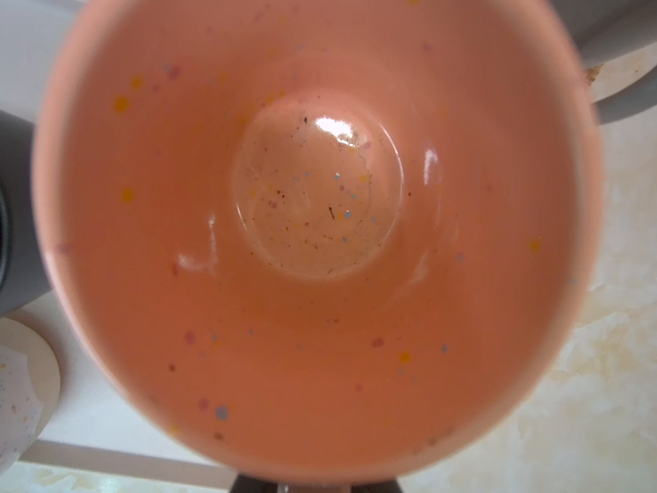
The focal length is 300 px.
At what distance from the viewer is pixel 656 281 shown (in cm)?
24.5

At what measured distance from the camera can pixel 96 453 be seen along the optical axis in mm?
206

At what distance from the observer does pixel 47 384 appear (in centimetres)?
17.7

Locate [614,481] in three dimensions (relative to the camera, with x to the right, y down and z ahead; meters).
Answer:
(0.237, 0.184, 0.270)

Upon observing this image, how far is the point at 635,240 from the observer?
0.779 ft

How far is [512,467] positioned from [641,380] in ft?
0.398

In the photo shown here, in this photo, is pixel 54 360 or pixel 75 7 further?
pixel 54 360

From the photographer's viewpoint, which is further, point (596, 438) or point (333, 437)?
point (596, 438)

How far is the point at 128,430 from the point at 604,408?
36.3cm

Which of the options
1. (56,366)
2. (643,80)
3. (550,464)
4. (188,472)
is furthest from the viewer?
(550,464)

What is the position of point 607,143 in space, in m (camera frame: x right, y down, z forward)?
(0.196, -0.068, 0.224)

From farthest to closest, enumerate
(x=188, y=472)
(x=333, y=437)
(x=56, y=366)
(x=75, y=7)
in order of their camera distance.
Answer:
(x=188, y=472)
(x=56, y=366)
(x=75, y=7)
(x=333, y=437)

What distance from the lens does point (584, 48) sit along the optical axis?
156 millimetres

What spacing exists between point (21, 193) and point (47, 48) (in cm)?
13.2

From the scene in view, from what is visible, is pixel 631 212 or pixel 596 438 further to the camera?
pixel 596 438

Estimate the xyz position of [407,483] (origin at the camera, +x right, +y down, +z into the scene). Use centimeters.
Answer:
(6.1, 17.3, 24.4)

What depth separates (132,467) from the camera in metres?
0.209

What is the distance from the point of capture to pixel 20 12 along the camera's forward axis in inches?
6.32

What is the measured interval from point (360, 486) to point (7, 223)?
0.120 meters

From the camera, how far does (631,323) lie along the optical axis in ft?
0.814

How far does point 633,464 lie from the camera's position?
0.269 metres

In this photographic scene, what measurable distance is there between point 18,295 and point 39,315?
11.7cm

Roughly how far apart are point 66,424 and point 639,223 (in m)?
0.430
